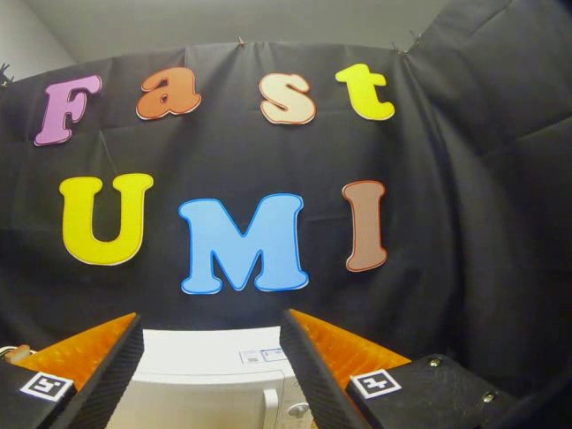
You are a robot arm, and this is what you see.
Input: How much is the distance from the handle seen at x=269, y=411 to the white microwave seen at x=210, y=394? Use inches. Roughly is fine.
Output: They're about 4 in apart.
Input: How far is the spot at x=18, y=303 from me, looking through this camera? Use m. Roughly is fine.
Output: It's about 0.58 m away.
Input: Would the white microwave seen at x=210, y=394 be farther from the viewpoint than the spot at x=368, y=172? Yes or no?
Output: No
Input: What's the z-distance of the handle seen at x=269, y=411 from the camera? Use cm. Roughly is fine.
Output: 38 cm, roughly.
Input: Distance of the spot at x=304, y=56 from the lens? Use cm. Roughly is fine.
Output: The camera is 94 cm from the spot at x=304, y=56.
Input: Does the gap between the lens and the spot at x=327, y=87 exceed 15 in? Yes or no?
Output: Yes
